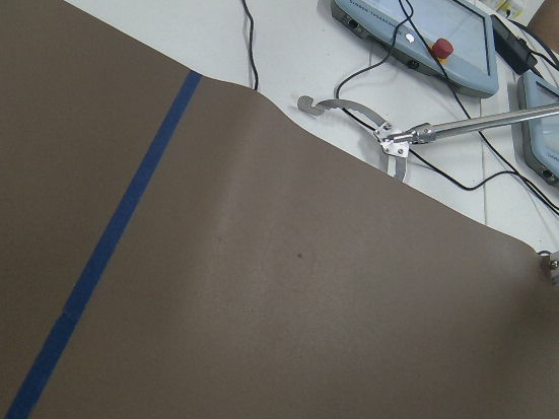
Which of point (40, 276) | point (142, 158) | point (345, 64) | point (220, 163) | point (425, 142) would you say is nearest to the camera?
point (40, 276)

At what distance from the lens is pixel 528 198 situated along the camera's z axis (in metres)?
0.694

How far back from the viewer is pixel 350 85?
634 millimetres

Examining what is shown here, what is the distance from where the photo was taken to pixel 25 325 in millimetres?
235

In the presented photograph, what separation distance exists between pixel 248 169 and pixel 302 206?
4.9 cm

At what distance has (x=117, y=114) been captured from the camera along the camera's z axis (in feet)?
1.050

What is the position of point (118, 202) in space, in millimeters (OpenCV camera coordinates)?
(-100, -4, 290)

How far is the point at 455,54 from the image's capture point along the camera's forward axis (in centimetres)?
74.0

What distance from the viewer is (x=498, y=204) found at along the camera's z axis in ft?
2.147

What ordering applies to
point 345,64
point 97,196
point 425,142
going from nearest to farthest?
point 97,196 → point 425,142 → point 345,64

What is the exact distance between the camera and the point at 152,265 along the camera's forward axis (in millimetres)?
280

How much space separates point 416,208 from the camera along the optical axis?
41.0 cm

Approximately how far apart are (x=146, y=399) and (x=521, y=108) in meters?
0.779

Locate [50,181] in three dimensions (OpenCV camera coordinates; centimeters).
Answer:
(-13.6, -1.7, 27.7)

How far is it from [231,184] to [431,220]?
18.4 centimetres

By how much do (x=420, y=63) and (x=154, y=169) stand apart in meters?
0.520

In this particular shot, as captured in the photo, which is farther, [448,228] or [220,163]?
[448,228]

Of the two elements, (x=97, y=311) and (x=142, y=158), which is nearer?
(x=97, y=311)

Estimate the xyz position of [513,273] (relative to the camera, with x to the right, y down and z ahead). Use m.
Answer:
(0.209, 0.057, 0.425)

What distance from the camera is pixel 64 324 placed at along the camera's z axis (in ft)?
0.798

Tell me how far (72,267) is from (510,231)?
567 millimetres

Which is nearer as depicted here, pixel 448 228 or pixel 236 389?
pixel 236 389

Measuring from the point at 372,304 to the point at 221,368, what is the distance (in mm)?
125
